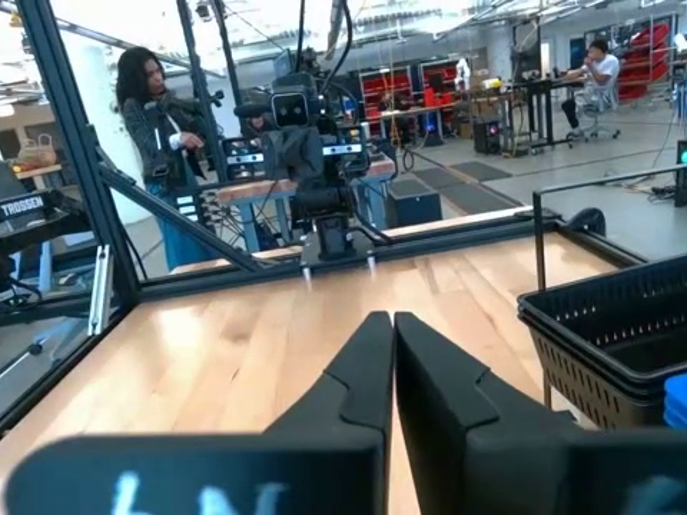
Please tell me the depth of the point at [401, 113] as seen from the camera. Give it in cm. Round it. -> 526
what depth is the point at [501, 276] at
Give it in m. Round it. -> 0.63
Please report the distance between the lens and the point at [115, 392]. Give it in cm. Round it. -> 52
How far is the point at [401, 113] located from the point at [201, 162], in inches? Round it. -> 134
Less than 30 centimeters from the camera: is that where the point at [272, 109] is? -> nope
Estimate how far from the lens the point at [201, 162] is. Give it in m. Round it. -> 2.37
